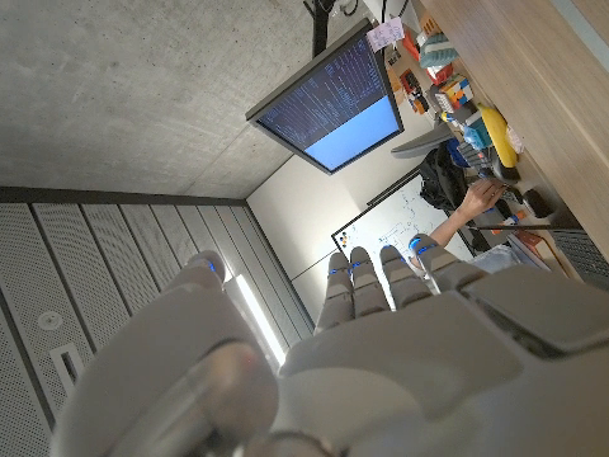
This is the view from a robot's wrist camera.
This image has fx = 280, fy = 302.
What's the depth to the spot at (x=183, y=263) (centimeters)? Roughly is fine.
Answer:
181
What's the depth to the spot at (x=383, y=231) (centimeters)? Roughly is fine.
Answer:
205
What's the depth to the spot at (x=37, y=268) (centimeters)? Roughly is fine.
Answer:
120
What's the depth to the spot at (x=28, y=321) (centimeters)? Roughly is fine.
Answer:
108
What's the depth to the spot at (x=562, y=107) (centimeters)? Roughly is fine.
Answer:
33
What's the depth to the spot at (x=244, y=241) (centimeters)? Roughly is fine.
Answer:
243
